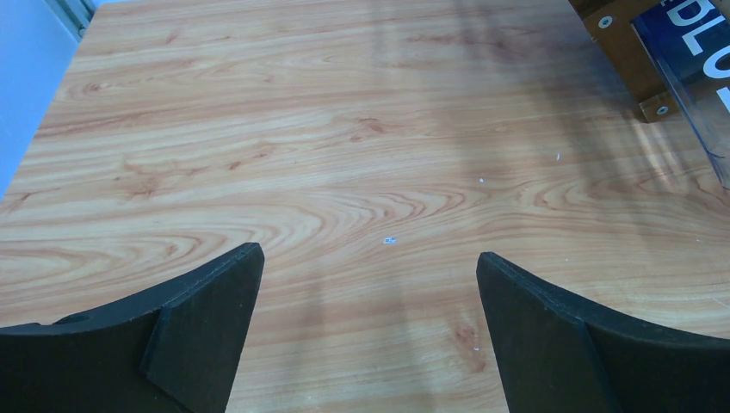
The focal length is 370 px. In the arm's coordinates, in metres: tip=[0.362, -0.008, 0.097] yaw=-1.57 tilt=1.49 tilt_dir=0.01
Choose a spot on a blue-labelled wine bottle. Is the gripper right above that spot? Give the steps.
Blue-labelled wine bottle: at (702, 60)
Going straight down, the gripper lands at: (380, 324)
Error right in the picture: about 0.186 m
Error up in the picture: about 0.123 m
Picture right, in the arm's axes = (cos(yaw), sin(yaw)) = (cos(-1.57), sin(-1.57)) = (0.001, -1.000)
Picture up, in the arm's axes = (-sin(yaw), cos(yaw)) = (1.000, 0.001)
Move = error right * picture right + error up * picture up = 0.186 * (0.001, -1.000) + 0.123 * (1.000, 0.001) = (0.123, -0.186) m
Target = tip + move = (0.362, -0.008) + (0.123, -0.186) = (0.485, -0.194) m
Distance to move = sqrt(0.123^2 + (-0.186)^2) = 0.223 m
Lined up (within 0.02 m)? 0.223 >= 0.02, so no
